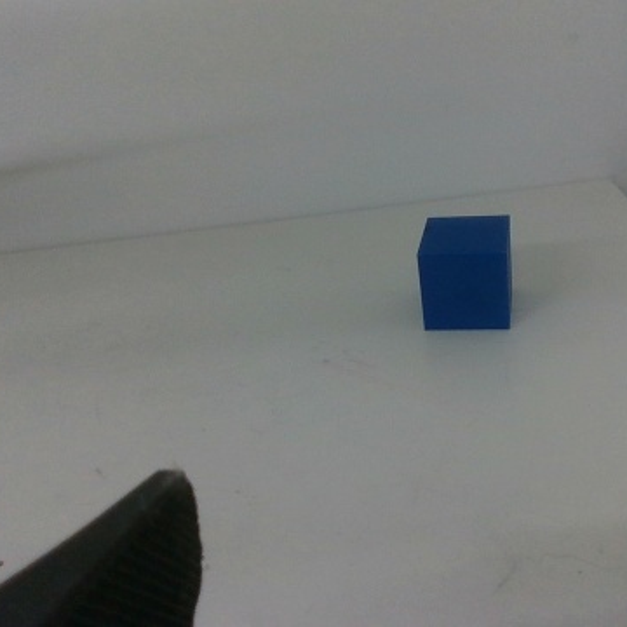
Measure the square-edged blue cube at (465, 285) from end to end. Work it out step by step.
True size ≈ 6.7 cm
Endpoints: (465, 216), (465, 330)
Size in the image = 330 − 216 = 114 px
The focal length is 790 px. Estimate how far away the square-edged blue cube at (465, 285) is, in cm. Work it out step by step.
Depth = focal length × true size ÷ size in the image = 790 × 6.7 ÷ 114 = 46.4 cm
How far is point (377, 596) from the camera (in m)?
0.293
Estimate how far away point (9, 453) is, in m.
0.401
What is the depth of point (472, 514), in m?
0.324
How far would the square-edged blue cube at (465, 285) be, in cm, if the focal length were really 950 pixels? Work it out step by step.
Depth = focal length × true size ÷ size in the image = 950 × 6.7 ÷ 114 = 55.8 cm
